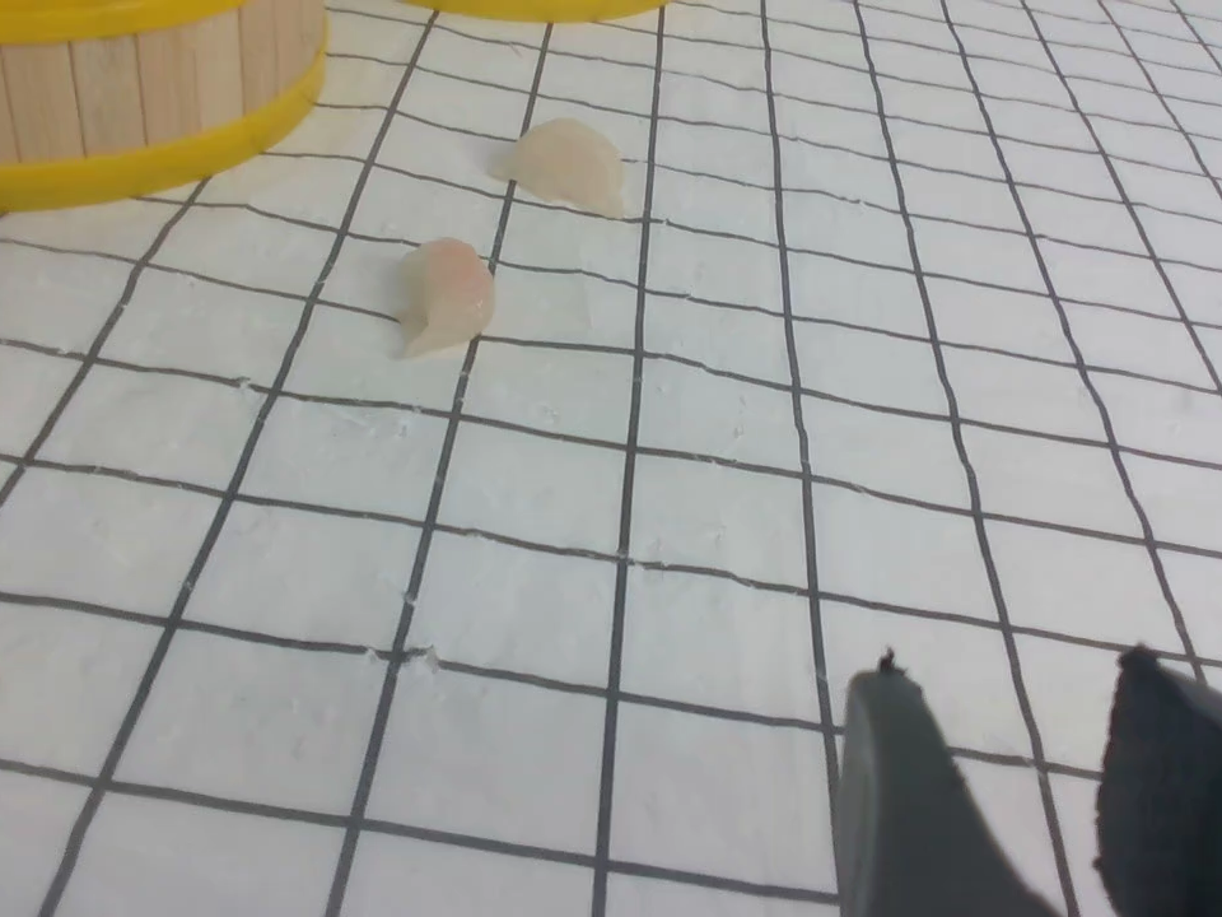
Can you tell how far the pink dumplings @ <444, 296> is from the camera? About 0.345 m.
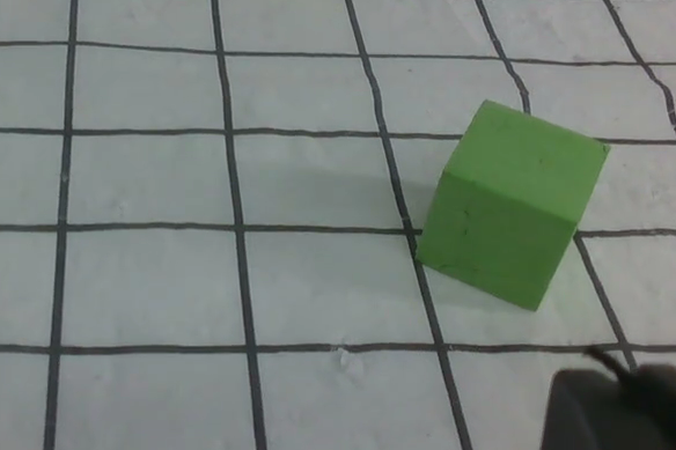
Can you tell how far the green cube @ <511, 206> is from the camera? About 0.279 m.
